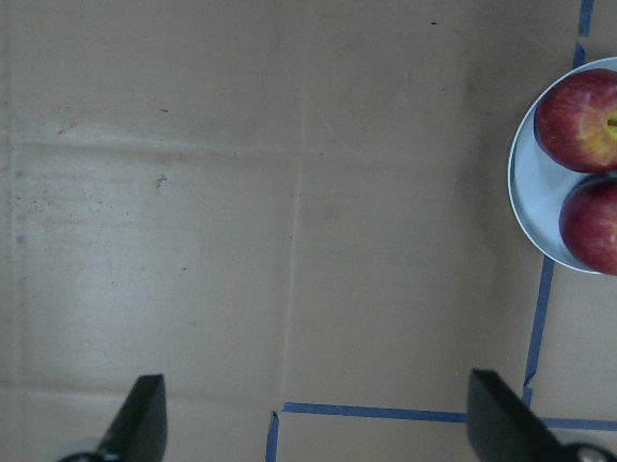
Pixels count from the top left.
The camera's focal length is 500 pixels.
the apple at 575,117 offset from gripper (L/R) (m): right by 0.202
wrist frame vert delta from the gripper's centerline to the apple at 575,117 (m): up by 0.102
